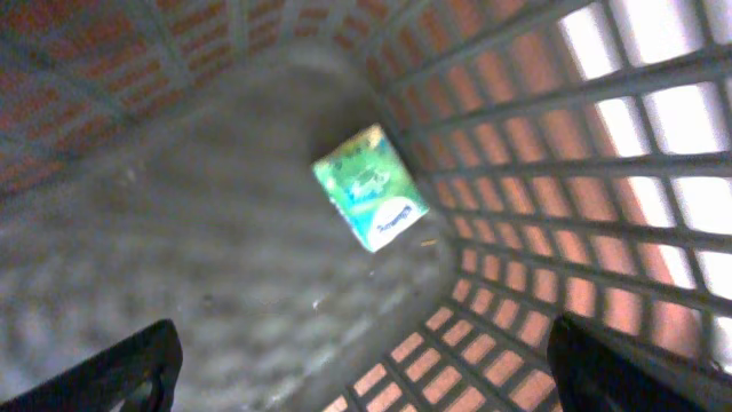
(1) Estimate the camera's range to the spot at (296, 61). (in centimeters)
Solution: Looks like 24.7 centimeters.
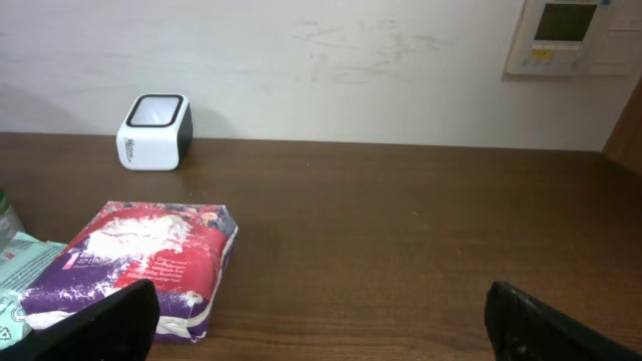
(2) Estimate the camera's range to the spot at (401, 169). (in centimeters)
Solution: Looks like 54.1 centimeters.
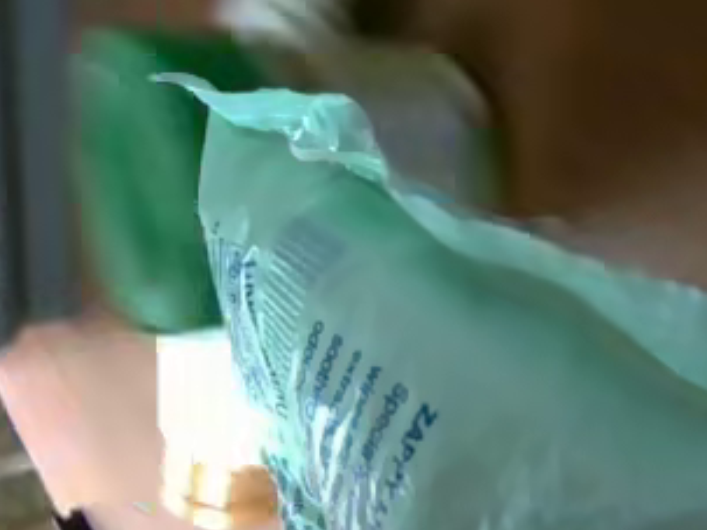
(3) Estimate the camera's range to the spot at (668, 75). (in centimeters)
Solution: Looks like 15.0 centimeters.
